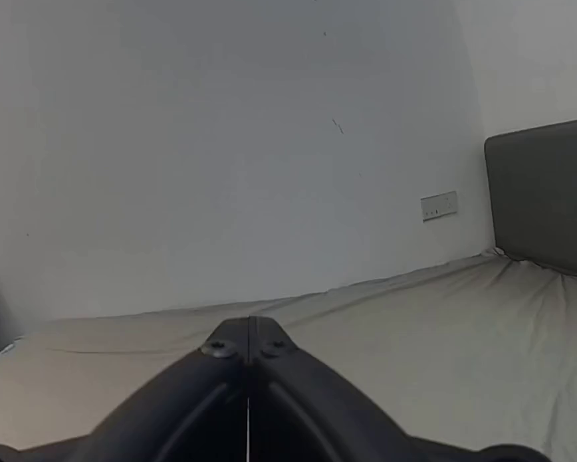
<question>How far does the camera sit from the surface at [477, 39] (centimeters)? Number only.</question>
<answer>137.3</answer>
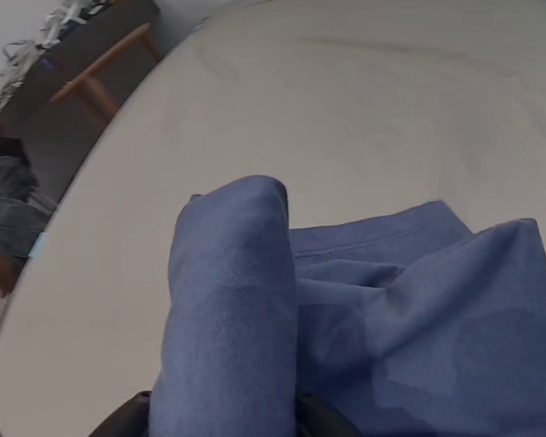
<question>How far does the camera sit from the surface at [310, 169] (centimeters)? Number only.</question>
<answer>25.8</answer>
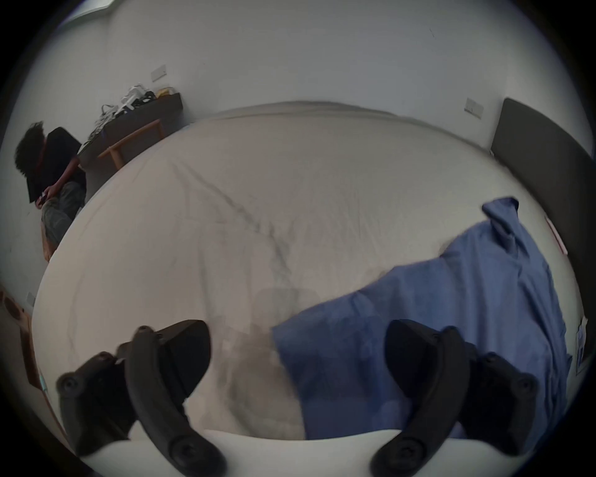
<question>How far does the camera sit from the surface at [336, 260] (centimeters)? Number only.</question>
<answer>15.7</answer>
